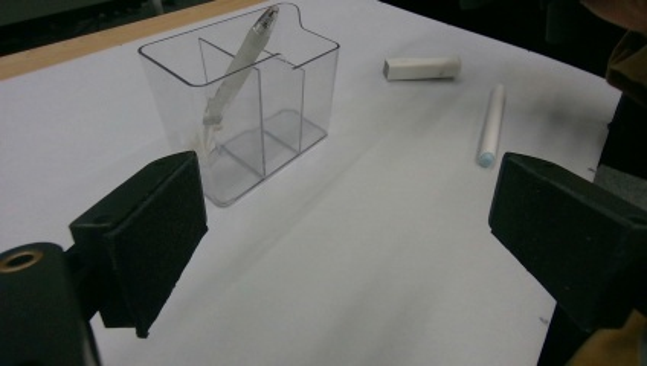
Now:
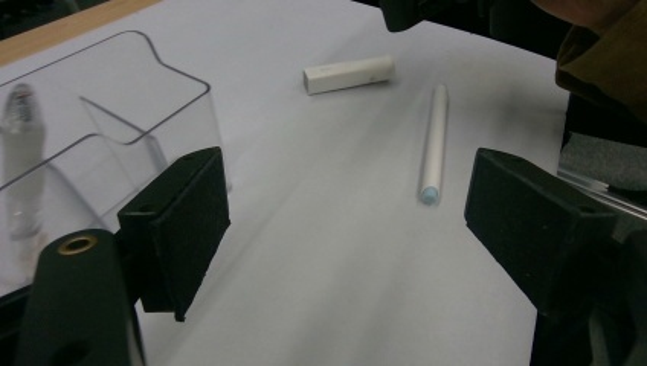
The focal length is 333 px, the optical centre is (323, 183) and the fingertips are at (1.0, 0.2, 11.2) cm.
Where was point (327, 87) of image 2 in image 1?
[402, 76]
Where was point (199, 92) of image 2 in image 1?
[331, 47]
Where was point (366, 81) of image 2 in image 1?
[436, 75]
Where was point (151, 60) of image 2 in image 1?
[296, 23]
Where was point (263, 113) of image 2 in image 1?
[350, 89]
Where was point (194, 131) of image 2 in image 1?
[323, 76]
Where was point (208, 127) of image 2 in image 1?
[330, 76]
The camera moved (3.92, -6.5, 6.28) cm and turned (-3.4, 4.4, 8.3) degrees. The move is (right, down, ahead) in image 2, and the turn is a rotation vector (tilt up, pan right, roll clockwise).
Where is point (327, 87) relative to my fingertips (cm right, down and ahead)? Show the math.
In image 1: (402, 76)
Lens distortion: small
Without the rotation = (402, 76) rotated by (3.4, -4.4, -8.3) degrees = (359, 47)
Shift in y = 47 - 87 = -40 px
Pixels from centre = 47 - 183 = -136 px
Depth = (focal length · move down - pixels from centre · move ahead) / shift = (333 · (-6.5) - (-136) · 6.28) / (-40) = (-2164.5 - (-854.08)) / (-40) = -1310.42 / (-40) = 32.8 cm
Right of the camera = (x - centre x) · depth / focal length = (327 - 323) · 32.8 / 333 = 0.4 cm
Down from the camera = (y - centre y) · depth / focal length = (87 - 183) · 32.8 / 333 = -9.5 cm
Offset = (right, down, depth) - fingertips = (0.4, -9.5, 32.8) - (1.0, 0.2, 11.2) = (-0.6, -9.7, 21.6) cm
Between the fingers? no
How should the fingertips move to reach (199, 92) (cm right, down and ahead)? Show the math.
In image 1: (331, 47)
Lens distortion: small
Without the rotation = (331, 47) rotated by (3.4, -4.4, -8.3) degrees = (284, 25)
Shift in x = 284 - 199 = 85 px
Pixels from centre = 284 - 323 = -39 px
Depth = (focal length · move right - pixels from centre · move ahead) / shift = (333 · 3.92 - (-39) · 6.28) / 85 = (1305.36 - (-244.92)) / 85 = 1550.28 / 85 = 18.2 cm
Right of the camera = (x - centre x) · depth / focal length = (199 - 323) · 18.2 / 333 = -6.8 cm
Down from the camera = (y - centre y) · depth / focal length = (92 - 183) · 18.2 / 333 = -5.0 cm
Offset = (right, down, depth) - fingertips = (-6.8, -5.0, 18.2) - (1.0, 0.2, 11.2) = (-7.8, -5.2, 7.0) cm
Between the fingers? no
